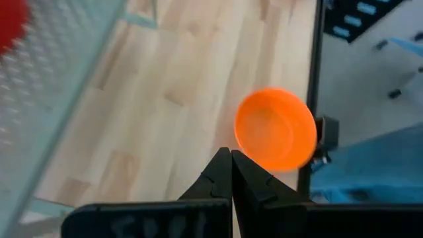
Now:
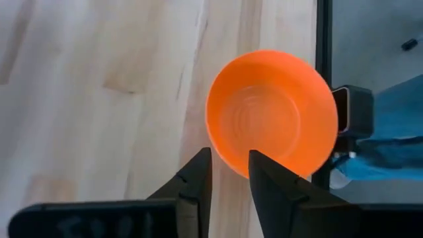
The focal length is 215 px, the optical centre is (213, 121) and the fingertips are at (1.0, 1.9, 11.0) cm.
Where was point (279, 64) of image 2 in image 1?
[283, 98]
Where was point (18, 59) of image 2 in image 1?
[110, 76]
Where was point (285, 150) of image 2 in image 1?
[282, 154]
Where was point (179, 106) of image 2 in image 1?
[212, 118]
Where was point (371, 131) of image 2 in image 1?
[337, 145]
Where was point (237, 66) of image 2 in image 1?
[256, 95]
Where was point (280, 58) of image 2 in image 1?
[284, 95]
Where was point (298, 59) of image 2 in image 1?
[295, 97]
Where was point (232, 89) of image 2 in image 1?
[250, 110]
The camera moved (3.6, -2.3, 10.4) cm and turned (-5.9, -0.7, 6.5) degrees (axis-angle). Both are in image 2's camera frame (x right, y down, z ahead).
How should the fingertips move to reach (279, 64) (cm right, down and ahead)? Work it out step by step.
Match in image 1: (283, 98)
Lens distortion: small
Corrected for the turn = (283, 98) rotated by (5.9, 0.7, -6.5) degrees = (283, 67)
Disparity in x = 283 - 279 = 4 px, too small to triangulate
Depth ~ 20.6 cm
Right of the camera = (x - centre x) * depth / focal length = (279 - 213) * 20.6 / 215 = 6.3 cm
Down from the camera = (y - centre y) * depth / focal length = (64 - 121) * 20.6 / 215 = -5.5 cm
Offset = (right, down, depth) - fingertips = (6.3, -5.5, 20.6) - (1.0, 1.9, 11.0) = (5.3, -7.4, 9.6) cm
Is that point where the fingertips would close? no
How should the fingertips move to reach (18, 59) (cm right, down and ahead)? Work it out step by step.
Match in image 1: (110, 76)
Lens distortion: small
Corrected for the turn = (110, 76) rotated by (5.9, 0.7, -6.5) degrees = (105, 65)
Disparity in x = 105 - 18 = 87 px
Pixels from centre = 105 - 213 = -108 px
Depth = (focal length * move right - pixels from centre * move ahead) / disparity = (215 * 3.6 - (-108) * 10.4) / 87 = (774 - (-1123.2)) / 87 = 1897.2 / 87 = 21.8 cm
Right of the camera ~ -20.1 cm
Down from the camera ~ -6.3 cm
Offset = (right, down, depth) - fingertips = (-20.1, -6.3, 21.8) - (1.0, 1.9, 11.0) = (-21.1, -8.2, 10.8) cm
Is that point where the fingertips would close? no
